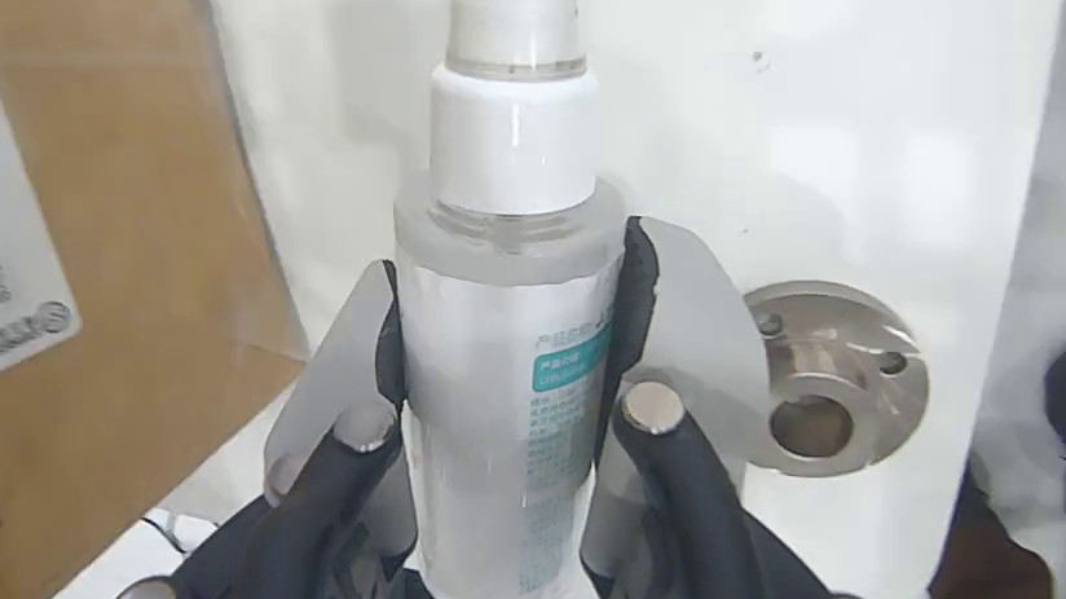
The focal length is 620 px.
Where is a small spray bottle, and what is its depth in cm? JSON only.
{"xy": [506, 236], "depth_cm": 9.2}
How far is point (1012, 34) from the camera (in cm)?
11.9
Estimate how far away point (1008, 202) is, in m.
0.131
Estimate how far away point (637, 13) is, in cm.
14.2
